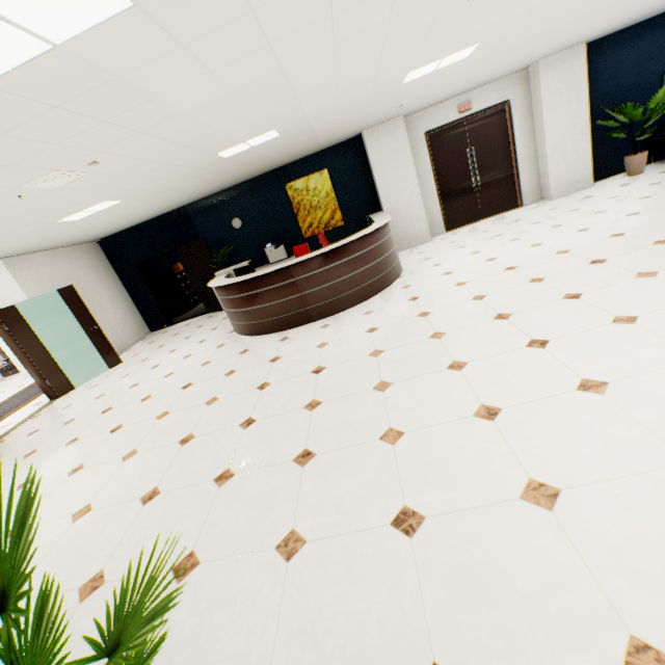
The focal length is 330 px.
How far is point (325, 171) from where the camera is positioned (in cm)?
859

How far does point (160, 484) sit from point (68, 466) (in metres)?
1.95

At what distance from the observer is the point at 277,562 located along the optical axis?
2004 mm

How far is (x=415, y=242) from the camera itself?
8836mm

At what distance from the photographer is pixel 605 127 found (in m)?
8.03

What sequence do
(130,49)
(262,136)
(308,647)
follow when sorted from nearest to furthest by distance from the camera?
1. (308,647)
2. (130,49)
3. (262,136)

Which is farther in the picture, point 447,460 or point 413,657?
point 447,460

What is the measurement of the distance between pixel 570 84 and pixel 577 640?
1009 cm

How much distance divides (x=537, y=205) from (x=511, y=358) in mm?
7226

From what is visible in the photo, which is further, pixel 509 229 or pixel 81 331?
pixel 81 331

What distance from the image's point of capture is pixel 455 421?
2.56m

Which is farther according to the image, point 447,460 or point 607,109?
point 607,109

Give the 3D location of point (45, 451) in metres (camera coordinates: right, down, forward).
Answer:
(-4.12, 1.71, 4.77)

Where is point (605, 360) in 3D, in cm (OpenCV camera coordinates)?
(215, 22, 262)

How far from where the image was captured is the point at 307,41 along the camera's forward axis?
8.81 feet

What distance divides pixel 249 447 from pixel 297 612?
1.61 m

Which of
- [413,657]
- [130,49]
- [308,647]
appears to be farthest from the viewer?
[130,49]

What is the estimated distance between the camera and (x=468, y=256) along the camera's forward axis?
6.41 m

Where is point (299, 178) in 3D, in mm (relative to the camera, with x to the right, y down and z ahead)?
(-857, -4042, 8711)

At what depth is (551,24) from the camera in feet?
15.9

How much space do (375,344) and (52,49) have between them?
3.63 m

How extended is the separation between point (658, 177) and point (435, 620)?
31.0 ft

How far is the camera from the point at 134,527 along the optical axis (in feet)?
8.89
